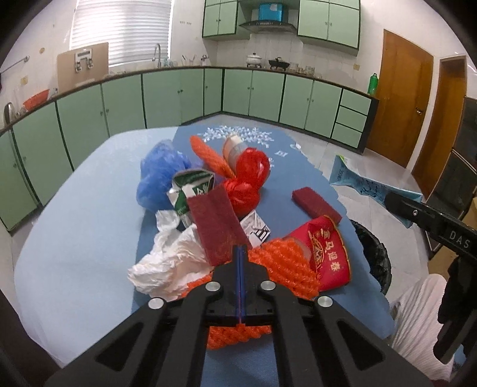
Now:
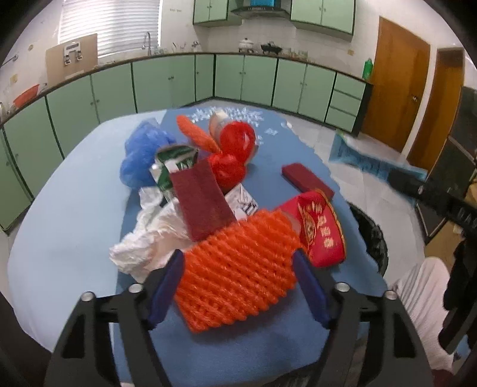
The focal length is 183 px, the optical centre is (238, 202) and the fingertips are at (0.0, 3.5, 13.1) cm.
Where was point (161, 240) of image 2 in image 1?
[180, 264]
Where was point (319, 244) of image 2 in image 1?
[326, 267]
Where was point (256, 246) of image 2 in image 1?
[270, 273]
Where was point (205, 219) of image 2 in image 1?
[222, 245]
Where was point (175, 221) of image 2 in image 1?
[194, 246]
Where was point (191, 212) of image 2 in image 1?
[209, 237]
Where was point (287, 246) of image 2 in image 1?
[298, 272]
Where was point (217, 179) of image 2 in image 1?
[233, 206]
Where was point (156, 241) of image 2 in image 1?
[176, 266]
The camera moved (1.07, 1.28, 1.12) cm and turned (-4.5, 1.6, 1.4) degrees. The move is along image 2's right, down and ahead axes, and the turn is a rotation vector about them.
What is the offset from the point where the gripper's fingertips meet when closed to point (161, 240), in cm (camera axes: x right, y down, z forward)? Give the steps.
Same point in image 1: (180, 264)
Lens distortion: too large to triangulate
Estimated depth ≈ 14.4 cm
Right of the camera ≈ -6.6 cm
Down from the camera ≈ 3.3 cm
From the fingertips = (right, down, depth) - fingertips = (-6.6, 3.3, 14.4) - (0.0, 3.5, 13.1) = (-6.6, -0.2, 1.3) cm
Between the fingers? no
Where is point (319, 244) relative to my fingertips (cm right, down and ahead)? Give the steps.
Same point in image 1: (326, 267)
Lens distortion: too large to triangulate
Estimated depth ≈ 17.0 cm
Right of the camera ≈ 8.2 cm
Down from the camera ≈ 4.3 cm
From the fingertips = (right, down, depth) - fingertips = (8.2, 4.3, 17.0) - (0.0, 3.5, 13.1) = (8.2, 0.8, 3.9) cm
Between the fingers? no
